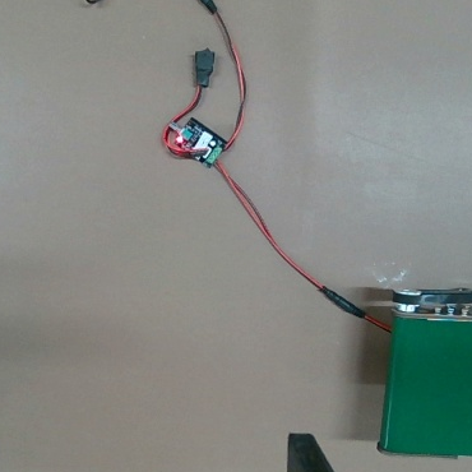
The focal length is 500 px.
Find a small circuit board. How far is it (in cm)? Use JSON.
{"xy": [207, 146], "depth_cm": 54.4}
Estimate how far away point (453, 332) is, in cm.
51.3
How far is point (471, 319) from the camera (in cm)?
51.3
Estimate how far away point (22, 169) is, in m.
0.56
